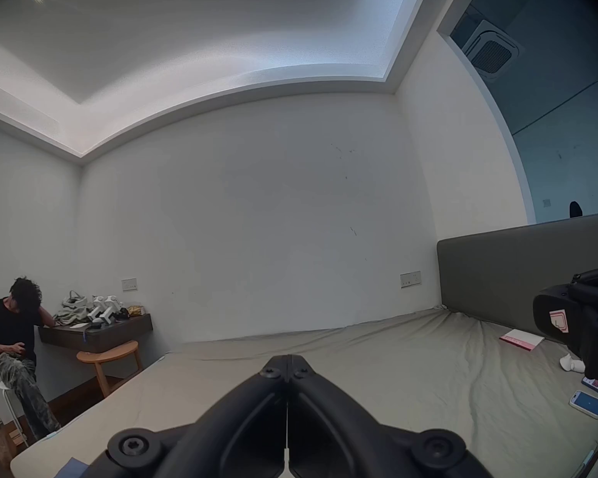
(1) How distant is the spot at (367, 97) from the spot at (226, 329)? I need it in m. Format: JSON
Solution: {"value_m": 2.243}
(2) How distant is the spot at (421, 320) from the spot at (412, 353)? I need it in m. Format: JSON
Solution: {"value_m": 0.488}
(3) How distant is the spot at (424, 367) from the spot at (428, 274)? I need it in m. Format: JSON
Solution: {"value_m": 0.947}
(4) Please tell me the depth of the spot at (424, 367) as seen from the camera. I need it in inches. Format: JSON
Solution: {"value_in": 27.4}
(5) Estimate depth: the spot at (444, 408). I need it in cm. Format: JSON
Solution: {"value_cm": 42.3}
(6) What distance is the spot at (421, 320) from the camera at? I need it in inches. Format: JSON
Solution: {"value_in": 49.0}
